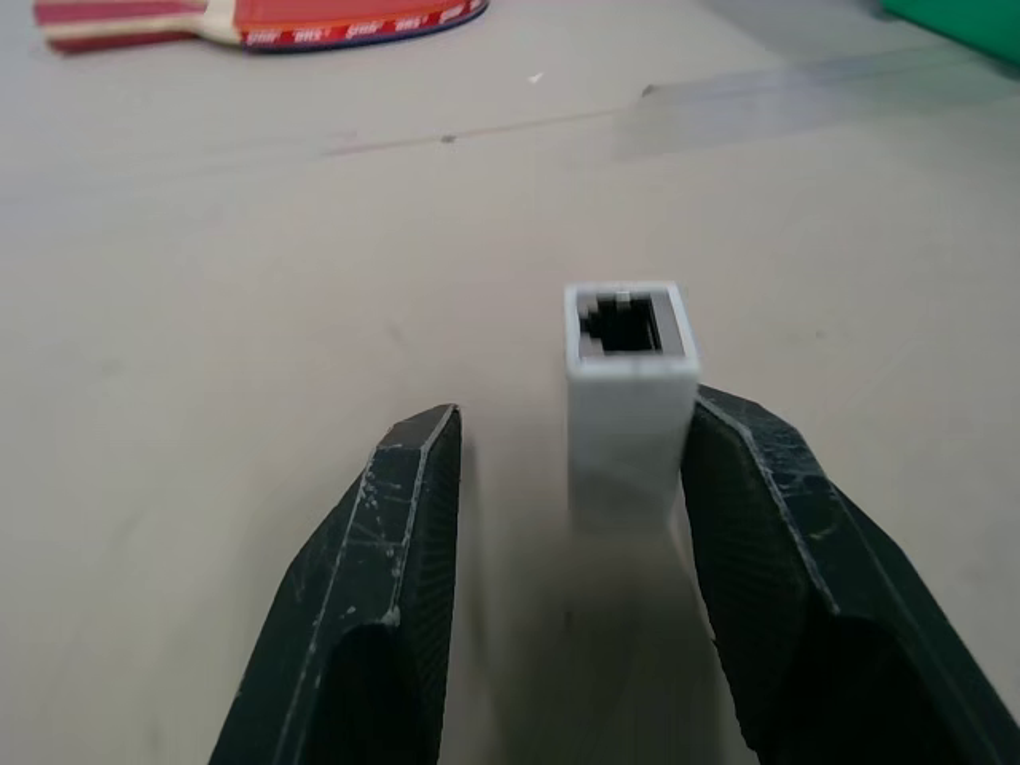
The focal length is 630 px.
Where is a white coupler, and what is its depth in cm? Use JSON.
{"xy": [633, 399], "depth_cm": 8.3}
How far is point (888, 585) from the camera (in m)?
0.059
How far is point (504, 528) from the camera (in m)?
0.104
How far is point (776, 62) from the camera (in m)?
0.255
